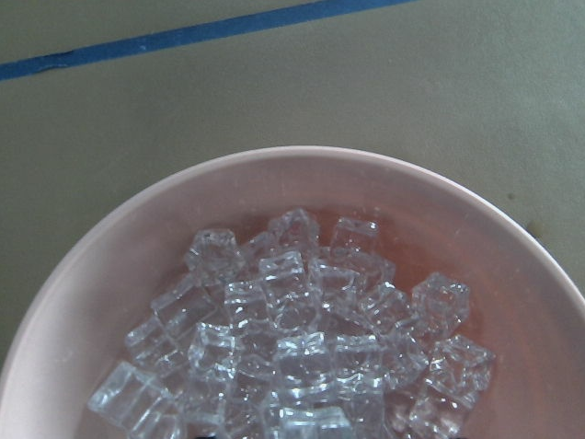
Please estimate how far the point at (178, 364) lies from the point at (467, 147). I need it in centimeters. Roughly is fine. Spell it out. nineteen centimetres
Camera distance of the point at (480, 194) (centimeters)? Roughly is fine. Spell it out. twenty-three centimetres
Looking at this photo, what's the depth of the point at (68, 225) (centimeters)? Roughly is fine. Spell it out. twenty-four centimetres
What is the direct line distance between the point at (217, 213) and the point at (544, 167) (centimeters)? Roughly is fine. Spell it out. eighteen centimetres
depth from camera for the point at (36, 367)
I need it in centimeters. Roughly is fine. Spell it out. fifteen centimetres
Give the 3D distance separating the point at (68, 225) and the point at (36, 367). I need it in centimeters. Roughly is fine. Spell it out. twelve centimetres
